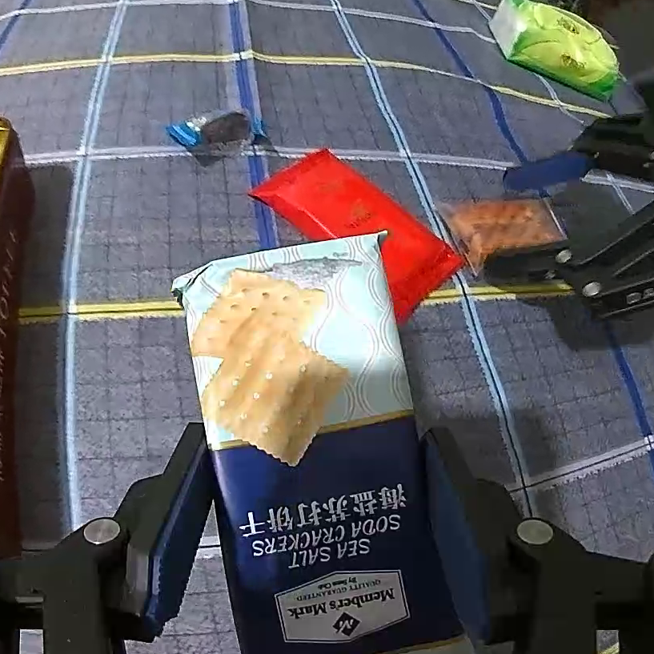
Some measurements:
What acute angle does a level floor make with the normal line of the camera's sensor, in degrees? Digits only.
59
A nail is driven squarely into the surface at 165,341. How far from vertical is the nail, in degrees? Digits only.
0
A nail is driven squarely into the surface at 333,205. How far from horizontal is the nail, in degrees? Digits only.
88
